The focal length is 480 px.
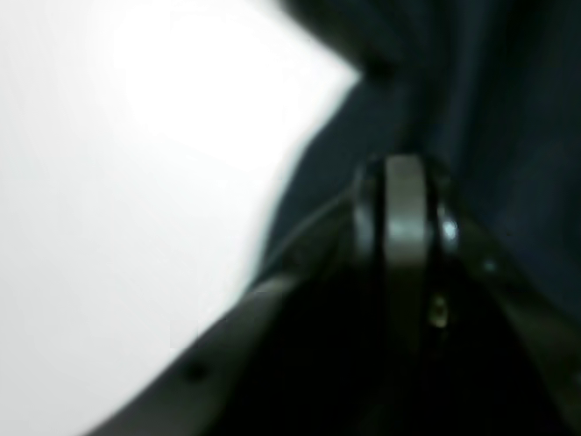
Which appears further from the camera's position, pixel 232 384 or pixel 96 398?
pixel 96 398

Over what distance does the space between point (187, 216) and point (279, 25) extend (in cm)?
6.3

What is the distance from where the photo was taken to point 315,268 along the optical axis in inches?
3.37

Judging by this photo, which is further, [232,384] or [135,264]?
[135,264]

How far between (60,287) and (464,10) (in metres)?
0.139

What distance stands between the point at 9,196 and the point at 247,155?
0.072 m

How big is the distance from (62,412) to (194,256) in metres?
0.055

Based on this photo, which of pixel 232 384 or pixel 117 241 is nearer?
pixel 232 384

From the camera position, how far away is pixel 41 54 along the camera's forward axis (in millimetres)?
166

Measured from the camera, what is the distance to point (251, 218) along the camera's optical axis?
142 millimetres

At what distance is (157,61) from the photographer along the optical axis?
0.515 ft

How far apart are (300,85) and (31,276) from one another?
0.095 metres

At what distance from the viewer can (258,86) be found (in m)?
0.148

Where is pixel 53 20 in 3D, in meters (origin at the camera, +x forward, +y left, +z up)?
(0.167, 0.070, 0.061)

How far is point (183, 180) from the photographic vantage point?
0.150m

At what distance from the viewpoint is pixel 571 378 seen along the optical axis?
0.055 m

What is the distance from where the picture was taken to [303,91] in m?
0.143

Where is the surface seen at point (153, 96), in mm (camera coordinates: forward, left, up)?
(156, 39, 36)

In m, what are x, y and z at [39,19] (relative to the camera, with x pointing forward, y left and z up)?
(0.168, 0.075, 0.061)

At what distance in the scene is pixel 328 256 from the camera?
0.290ft
